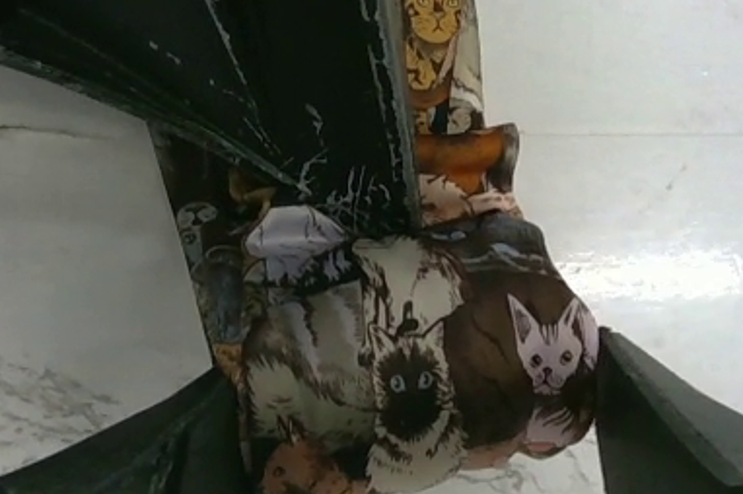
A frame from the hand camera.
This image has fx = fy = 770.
The side-to-side move that centers the gripper on the printed cloth located at (401, 362) is 0.5 cm to the left.
